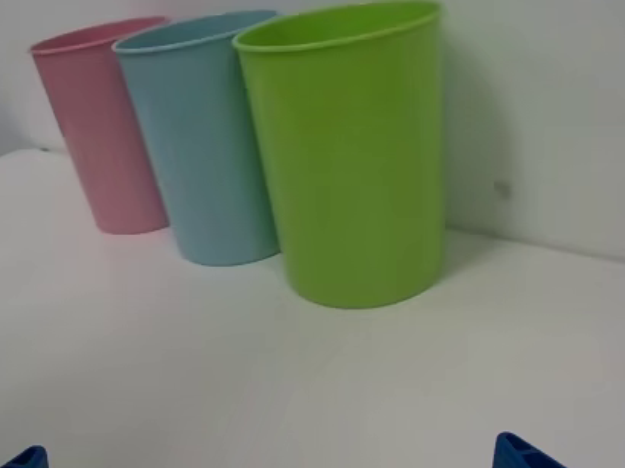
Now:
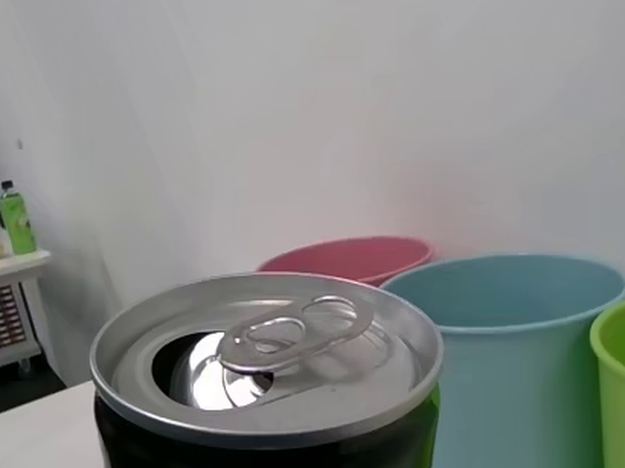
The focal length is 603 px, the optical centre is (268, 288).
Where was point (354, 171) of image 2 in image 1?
out of view
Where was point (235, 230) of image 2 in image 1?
[18, 39]
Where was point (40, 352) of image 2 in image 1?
out of view
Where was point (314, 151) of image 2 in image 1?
out of view
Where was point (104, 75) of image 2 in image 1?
out of view
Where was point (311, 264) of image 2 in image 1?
[79, 46]
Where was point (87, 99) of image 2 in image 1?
out of view
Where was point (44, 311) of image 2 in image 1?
out of view
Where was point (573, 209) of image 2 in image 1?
out of view
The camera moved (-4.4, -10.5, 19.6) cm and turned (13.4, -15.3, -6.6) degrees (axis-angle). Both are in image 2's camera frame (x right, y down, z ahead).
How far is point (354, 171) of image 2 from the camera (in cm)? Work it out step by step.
In image 1: out of view, so can't triangulate
Depth by eye ≈ 65.3 cm
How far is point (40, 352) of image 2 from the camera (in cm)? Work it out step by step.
In image 1: out of view, so can't triangulate
Depth by eye ≈ 340.1 cm
